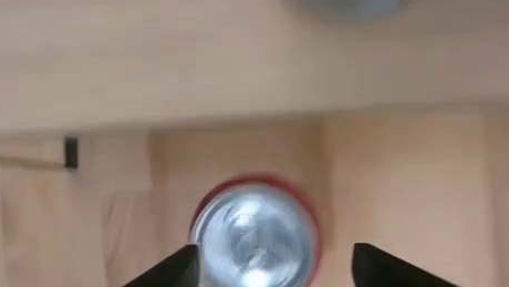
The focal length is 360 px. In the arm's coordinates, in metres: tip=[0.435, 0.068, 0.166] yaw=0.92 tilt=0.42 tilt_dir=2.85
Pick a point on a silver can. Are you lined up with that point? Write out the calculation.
Silver can: at (255, 236)
Where the gripper would land: (286, 240)
Offset right in the image ≈ -0.014 m
Offset up in the image ≈ 0.002 m
Image right, in the arm's axes = (cos(yaw), sin(yaw)) = (cos(0.92), sin(0.92)) = (0.606, 0.796)
Image up, in the arm's axes = (-sin(yaw), cos(yaw)) = (-0.796, 0.606)
Move = offset right * image right + offset up * image up = -0.014 * (0.606, 0.796) + 0.002 * (-0.796, 0.606) = (-0.010, -0.010) m
Goal = tip + move = (0.435, 0.068) + (-0.010, -0.010) = (0.425, 0.058) m
Length of the move = sqrt((-0.010)^2 + (-0.010)^2) = 0.014 m
Lined up (within 0.02 m)? 0.014 < 0.02, so yes
